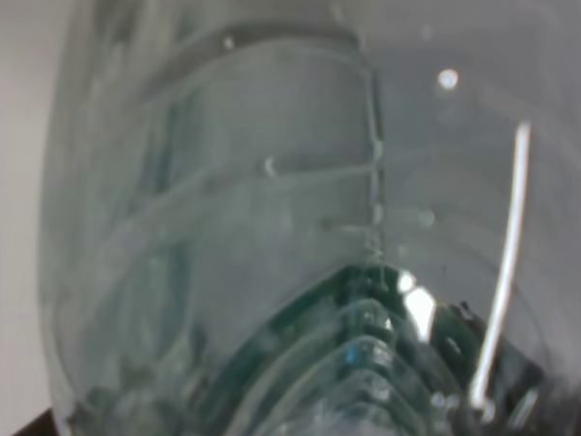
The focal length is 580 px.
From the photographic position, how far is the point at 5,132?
0.212 meters

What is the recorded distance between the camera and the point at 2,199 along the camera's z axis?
8.62 inches

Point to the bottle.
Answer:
(276, 227)

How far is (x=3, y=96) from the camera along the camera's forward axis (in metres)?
0.206

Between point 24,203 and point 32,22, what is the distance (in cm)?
6.7

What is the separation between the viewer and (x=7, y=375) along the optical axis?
234mm

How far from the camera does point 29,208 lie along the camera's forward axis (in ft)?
0.759

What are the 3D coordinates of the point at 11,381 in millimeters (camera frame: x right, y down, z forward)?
(-111, 66, 237)

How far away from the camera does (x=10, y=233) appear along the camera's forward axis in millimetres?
225

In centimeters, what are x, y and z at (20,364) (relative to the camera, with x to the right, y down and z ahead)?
(-10.8, 5.9, 23.7)

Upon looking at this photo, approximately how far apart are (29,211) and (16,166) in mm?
20

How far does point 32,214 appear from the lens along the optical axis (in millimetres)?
233

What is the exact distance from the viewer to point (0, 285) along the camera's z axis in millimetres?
228
